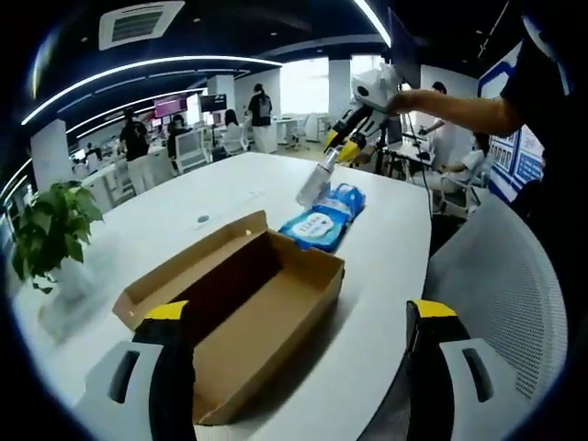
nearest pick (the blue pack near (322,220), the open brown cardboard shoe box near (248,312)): The open brown cardboard shoe box
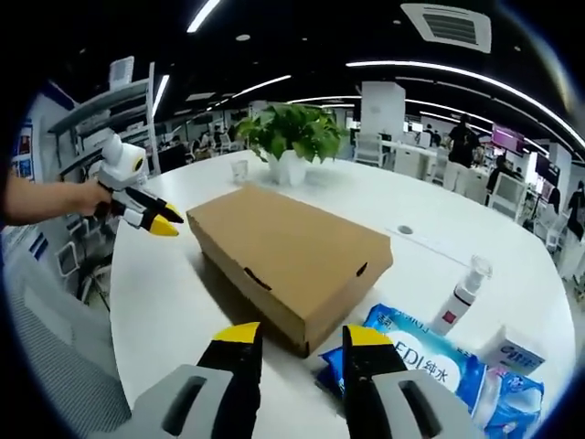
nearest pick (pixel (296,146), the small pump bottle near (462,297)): The small pump bottle near (462,297)
